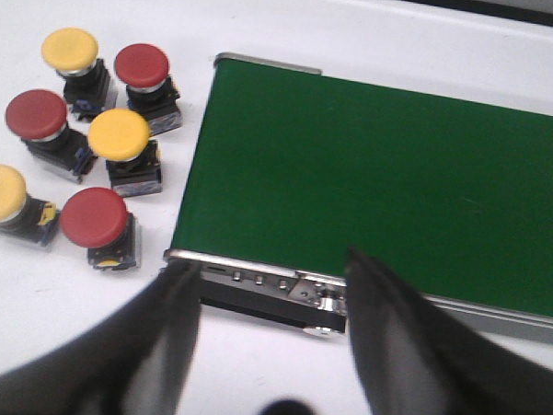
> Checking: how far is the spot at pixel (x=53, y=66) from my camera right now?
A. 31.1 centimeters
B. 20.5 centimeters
A. 31.1 centimeters
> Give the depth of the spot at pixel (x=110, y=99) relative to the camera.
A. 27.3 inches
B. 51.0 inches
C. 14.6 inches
C. 14.6 inches
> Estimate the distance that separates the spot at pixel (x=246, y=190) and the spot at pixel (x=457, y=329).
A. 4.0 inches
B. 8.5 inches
B. 8.5 inches
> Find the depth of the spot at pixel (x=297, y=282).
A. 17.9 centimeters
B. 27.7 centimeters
B. 27.7 centimeters
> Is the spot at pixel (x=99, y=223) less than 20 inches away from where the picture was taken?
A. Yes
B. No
A. Yes
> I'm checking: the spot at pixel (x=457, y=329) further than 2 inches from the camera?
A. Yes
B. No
A. Yes
